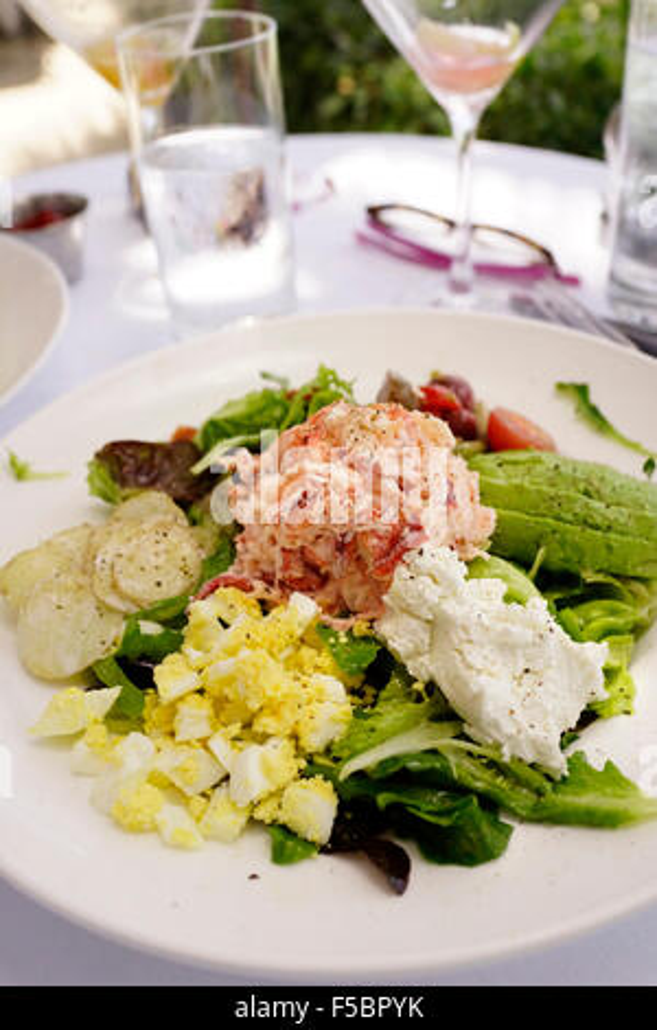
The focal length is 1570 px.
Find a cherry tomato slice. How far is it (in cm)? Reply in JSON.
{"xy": [515, 432], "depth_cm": 65.9}
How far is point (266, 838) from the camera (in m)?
0.513
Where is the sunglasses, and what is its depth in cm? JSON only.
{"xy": [441, 231], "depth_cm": 86.6}
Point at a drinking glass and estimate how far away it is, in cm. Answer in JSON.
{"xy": [211, 163], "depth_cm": 74.8}
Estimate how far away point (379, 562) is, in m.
0.576
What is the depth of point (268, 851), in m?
0.508
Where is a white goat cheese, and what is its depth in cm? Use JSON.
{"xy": [491, 656], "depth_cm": 53.2}
